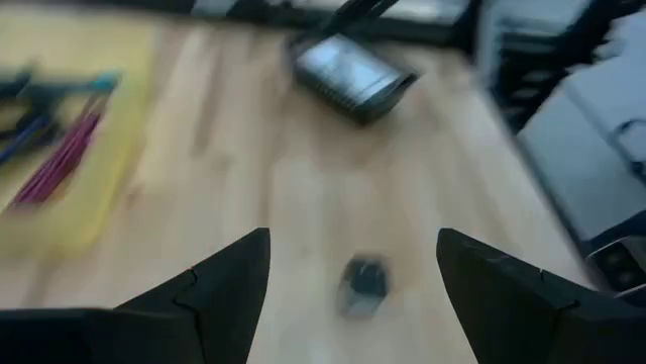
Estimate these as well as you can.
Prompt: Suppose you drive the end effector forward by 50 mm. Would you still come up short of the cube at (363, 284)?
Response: Yes

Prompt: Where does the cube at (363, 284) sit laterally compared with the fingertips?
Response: That's 0.018 m to the right.

